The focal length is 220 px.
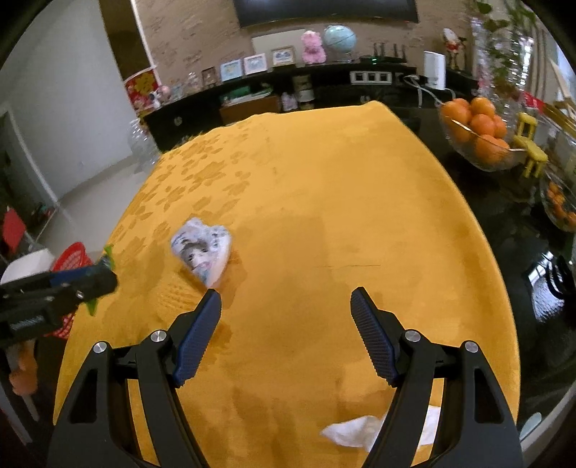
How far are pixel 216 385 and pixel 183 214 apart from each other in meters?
0.22

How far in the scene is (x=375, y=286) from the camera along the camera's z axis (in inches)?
6.32

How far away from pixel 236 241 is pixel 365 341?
0.537 feet

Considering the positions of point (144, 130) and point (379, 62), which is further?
point (144, 130)

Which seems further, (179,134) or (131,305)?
(179,134)

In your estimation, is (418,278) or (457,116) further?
(457,116)

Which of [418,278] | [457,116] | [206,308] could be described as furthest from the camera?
[457,116]

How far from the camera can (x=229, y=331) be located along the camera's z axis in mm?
158

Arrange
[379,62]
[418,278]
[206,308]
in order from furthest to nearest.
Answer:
[379,62] → [418,278] → [206,308]

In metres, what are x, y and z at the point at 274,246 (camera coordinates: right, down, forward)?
(-0.011, 0.009, 0.208)

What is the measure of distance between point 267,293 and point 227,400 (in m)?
0.09

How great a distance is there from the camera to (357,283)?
0.545 feet

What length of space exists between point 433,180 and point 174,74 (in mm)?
1759

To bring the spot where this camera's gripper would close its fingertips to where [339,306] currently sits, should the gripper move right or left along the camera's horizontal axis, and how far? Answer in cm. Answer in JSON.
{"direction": "right", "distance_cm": 3.9}

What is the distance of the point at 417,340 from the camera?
6.6cm

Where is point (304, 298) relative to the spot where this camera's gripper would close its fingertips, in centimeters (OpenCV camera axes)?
(1.3, 1.1, 3.8)

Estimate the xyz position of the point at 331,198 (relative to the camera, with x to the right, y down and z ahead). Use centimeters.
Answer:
(4.9, -4.1, 23.7)

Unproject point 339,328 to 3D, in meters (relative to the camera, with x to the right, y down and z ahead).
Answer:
(0.038, 0.065, 0.145)

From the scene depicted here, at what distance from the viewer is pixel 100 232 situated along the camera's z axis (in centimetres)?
103.0

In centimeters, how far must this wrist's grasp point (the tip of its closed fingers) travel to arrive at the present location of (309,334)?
4.1

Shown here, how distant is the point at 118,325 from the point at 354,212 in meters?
0.28

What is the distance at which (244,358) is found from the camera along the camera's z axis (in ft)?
0.47

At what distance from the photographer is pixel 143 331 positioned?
0.17 m

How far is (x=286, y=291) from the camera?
0.570ft

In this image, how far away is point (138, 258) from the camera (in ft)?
0.77

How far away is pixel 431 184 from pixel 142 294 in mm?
344

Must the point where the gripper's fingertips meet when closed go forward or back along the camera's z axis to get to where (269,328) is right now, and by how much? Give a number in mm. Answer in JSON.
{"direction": "forward", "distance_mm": 27}
